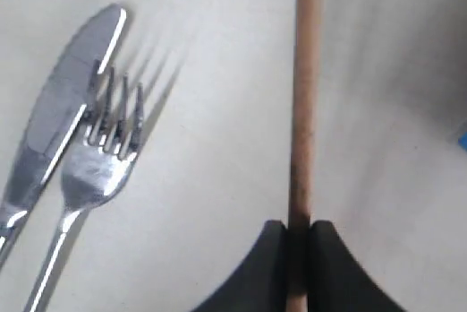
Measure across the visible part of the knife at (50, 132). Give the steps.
True size ≈ 1.7 cm
Edge pixels: (29, 122), (67, 141)
Apparent size = √((67 − 29)² + (141 − 122)²) = 42 px
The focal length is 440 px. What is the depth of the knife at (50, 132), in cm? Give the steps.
Depth = focal length × true size ÷ apparent size = 440 × 1.7 ÷ 42 = 17.8 cm
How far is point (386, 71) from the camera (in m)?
0.170
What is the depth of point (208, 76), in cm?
17.3
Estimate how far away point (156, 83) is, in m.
0.174
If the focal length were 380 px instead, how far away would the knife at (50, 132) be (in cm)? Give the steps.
Depth = focal length × true size ÷ apparent size = 380 × 1.7 ÷ 42 = 15.4 cm
